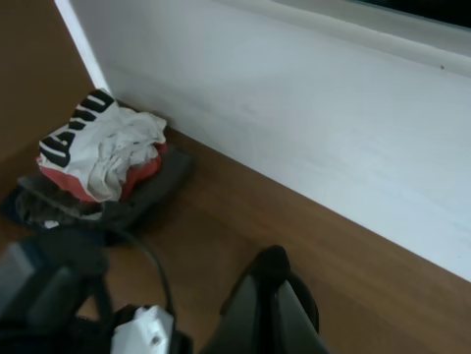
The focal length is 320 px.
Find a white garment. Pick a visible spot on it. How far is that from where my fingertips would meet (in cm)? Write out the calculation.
Where the fingertips would meet: pixel (263, 293), depth ~ 9.5 cm
White garment: pixel (111, 147), depth ~ 60.8 cm
Ahead = object depth - fingertip depth = 60.8 - 9.5 = 51.3 cm
Right of the fingertips ~ -29.3 cm
Down from the fingertips ~ -9.0 cm
Straight-line distance = sqrt(ahead**2 + right**2 + down**2) = sqrt(51.3**2 + (-29.3)**2 + (-9.0)**2) = 59.8 cm
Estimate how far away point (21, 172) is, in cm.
74.1
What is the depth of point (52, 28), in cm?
73.3
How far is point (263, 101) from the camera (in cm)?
58.8
